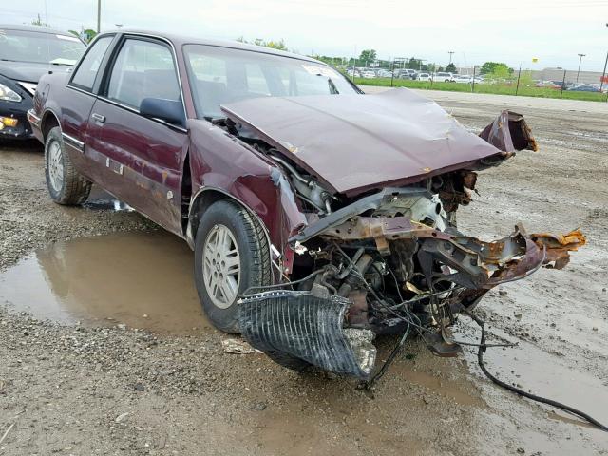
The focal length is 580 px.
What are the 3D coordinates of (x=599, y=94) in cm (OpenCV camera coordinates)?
(2131, -961, 4200)

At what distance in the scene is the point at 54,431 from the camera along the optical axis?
2.62 m

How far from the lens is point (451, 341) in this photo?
10.1 feet

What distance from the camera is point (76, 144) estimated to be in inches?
210

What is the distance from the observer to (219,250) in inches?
141

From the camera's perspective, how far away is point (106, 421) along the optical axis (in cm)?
271

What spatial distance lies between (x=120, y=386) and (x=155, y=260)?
1.95 metres

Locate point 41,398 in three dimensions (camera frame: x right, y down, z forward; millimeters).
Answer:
(-1282, 832, 2848)

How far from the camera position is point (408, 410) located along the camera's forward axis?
9.93 ft

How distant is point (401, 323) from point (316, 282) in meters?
0.63

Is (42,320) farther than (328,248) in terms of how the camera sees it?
Yes

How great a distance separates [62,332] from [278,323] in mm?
1568

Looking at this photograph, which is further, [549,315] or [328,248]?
[549,315]

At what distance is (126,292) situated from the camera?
4.23 meters

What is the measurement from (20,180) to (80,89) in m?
2.13

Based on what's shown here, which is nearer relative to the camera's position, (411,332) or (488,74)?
(411,332)

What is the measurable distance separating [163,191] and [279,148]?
125 centimetres

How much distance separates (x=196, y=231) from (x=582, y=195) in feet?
20.1

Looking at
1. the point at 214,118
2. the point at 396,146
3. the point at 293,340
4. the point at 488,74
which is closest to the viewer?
the point at 293,340

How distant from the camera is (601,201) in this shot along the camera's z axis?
302 inches

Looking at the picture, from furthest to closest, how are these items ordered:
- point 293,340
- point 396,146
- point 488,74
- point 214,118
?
point 488,74 > point 214,118 > point 396,146 > point 293,340

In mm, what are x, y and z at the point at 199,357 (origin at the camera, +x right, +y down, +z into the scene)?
(-598, 745, 3352)

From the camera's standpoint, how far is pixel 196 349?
3.45 meters
